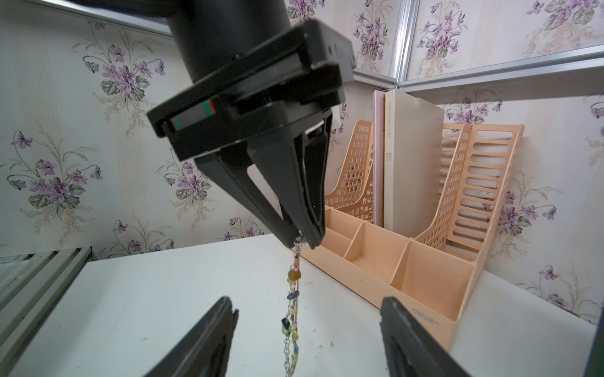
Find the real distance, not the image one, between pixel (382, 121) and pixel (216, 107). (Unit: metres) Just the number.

0.321

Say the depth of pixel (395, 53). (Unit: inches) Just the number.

24.4

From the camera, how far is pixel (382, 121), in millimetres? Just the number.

355

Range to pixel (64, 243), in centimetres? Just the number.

38.3

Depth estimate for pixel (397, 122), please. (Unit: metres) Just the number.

0.344

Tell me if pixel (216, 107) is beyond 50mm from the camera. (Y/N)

Y.

